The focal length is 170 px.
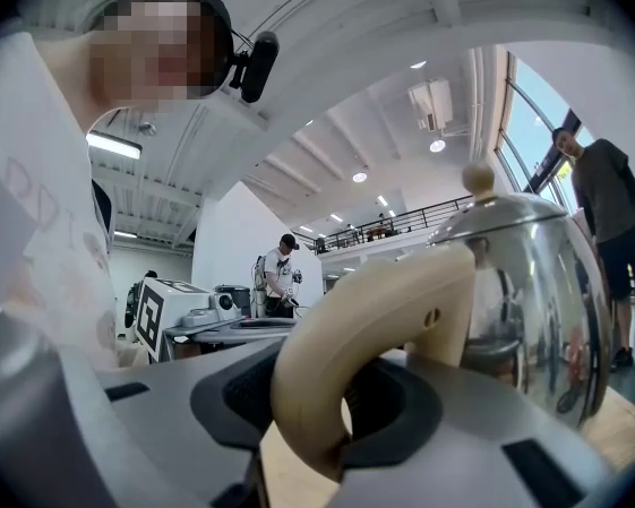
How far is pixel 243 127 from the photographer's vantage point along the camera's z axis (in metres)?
1.39

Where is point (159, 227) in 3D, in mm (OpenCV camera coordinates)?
(-3640, -605, 3062)

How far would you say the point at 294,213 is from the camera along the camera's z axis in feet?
26.82

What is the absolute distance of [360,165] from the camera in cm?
620.5

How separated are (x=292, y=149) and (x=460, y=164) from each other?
564.0 cm

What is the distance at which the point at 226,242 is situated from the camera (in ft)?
9.29

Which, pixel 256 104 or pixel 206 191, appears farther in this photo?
pixel 206 191

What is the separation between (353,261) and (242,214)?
15.454 feet

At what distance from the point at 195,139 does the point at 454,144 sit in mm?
6831

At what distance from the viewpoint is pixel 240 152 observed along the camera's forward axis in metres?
1.72

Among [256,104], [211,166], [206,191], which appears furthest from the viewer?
[206,191]

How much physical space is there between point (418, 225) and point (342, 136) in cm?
385.7

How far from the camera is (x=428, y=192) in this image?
504.1 cm

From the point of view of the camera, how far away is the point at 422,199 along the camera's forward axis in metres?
5.16

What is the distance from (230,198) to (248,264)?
4.446 feet

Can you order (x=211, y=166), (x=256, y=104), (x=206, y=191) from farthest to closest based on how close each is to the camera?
1. (x=206, y=191)
2. (x=211, y=166)
3. (x=256, y=104)

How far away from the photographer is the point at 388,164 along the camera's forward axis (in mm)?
5830

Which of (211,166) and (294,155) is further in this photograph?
(294,155)

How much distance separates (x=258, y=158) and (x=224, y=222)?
64.46 inches

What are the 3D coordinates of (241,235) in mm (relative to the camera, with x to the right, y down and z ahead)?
(-1487, -357, 3175)

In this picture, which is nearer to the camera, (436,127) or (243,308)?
(243,308)

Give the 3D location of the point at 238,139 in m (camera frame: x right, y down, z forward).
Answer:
(-0.899, -1.309, 1.634)

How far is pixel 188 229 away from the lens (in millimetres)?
3206
